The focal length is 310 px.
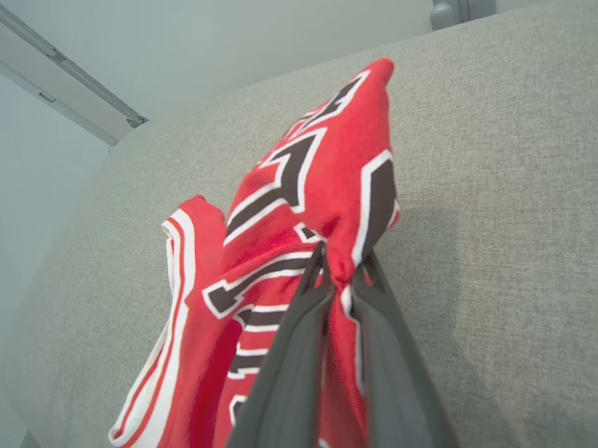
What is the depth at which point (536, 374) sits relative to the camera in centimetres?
11.2

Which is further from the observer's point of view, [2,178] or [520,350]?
[2,178]

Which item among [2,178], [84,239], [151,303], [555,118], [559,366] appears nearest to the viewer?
[559,366]

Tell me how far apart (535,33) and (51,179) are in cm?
96.5

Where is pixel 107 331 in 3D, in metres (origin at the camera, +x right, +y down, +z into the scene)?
(-0.165, 0.094, 0.282)

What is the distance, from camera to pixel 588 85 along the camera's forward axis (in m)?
0.150

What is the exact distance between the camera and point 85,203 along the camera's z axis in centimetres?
47.2

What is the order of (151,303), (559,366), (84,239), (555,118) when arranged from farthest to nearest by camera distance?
(84,239) → (151,303) → (555,118) → (559,366)

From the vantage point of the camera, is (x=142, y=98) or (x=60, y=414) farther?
(x=142, y=98)

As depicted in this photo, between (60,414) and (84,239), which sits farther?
(84,239)

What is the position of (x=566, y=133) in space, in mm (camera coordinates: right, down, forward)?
(140, -48, 145)

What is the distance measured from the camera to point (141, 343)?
248mm

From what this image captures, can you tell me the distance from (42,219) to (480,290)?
3.059 feet

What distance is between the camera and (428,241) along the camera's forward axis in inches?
6.30

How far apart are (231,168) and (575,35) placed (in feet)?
0.892

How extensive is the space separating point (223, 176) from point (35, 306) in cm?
31.1

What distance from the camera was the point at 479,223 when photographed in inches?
5.87

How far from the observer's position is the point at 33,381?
316mm

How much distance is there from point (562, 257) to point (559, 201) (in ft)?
0.094

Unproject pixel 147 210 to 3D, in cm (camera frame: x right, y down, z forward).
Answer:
(-15.7, -1.4, 34.0)

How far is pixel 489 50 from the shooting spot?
196mm

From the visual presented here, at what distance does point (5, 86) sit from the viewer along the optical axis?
71.6 centimetres

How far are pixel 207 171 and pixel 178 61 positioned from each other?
521 mm
